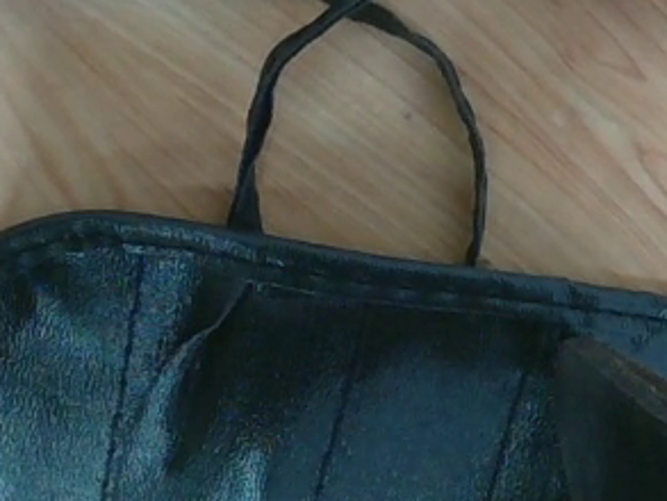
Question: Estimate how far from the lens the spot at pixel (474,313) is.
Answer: Maybe 15.3 centimeters.

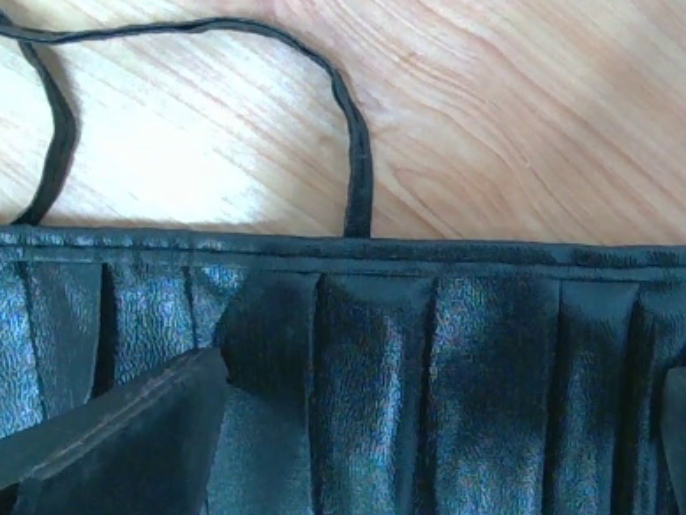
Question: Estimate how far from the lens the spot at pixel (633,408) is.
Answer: Maybe 13.5 centimeters.

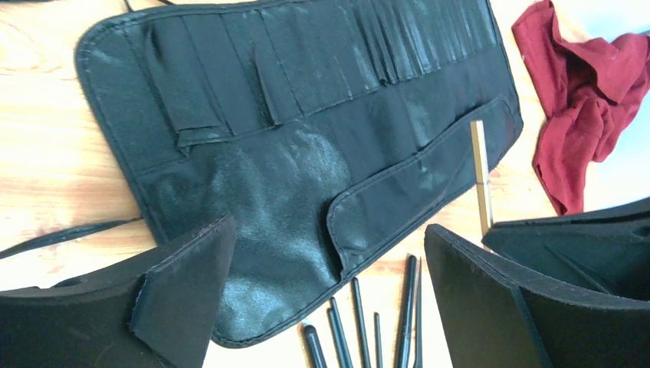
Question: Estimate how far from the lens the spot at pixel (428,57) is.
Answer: Maybe 34.5 centimeters.

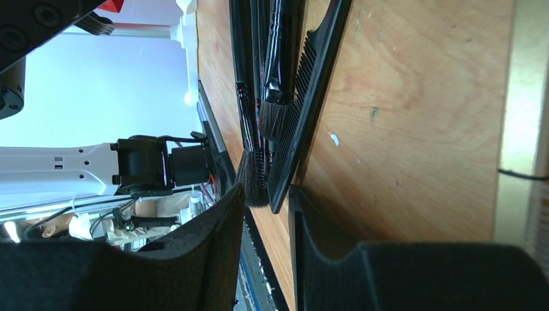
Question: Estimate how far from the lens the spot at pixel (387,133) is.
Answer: Maybe 7.5 centimeters.

